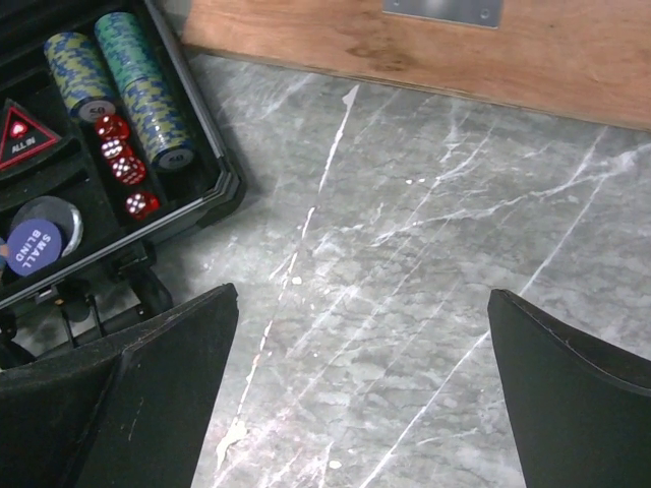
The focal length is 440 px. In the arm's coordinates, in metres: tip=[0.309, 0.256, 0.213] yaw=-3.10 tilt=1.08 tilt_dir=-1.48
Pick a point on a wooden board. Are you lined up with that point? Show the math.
Wooden board: pixel (447, 50)
Spot straight below the gripper: (396, 318)
Gap right in the picture ≈ 0.047 m
Gap up in the picture ≈ 0.222 m
Picture right, in the arm's axes = (cos(yaw), sin(yaw)) = (cos(-3.10), sin(-3.10)) = (-0.999, -0.042)
Picture up, in the arm's axes = (-sin(yaw), cos(yaw)) = (0.042, -0.999)
Move = gap right * picture right + gap up * picture up = 0.047 * (-0.999, -0.042) + 0.222 * (0.042, -0.999) = (-0.038, -0.224) m
Target = tip + move = (0.309, 0.256) + (-0.038, -0.224) = (0.271, 0.032) m
Length of the move = sqrt((-0.038)^2 + (-0.224)^2) = 0.227 m
Lined up (within 0.02 m)? 0.227 >= 0.02, so no
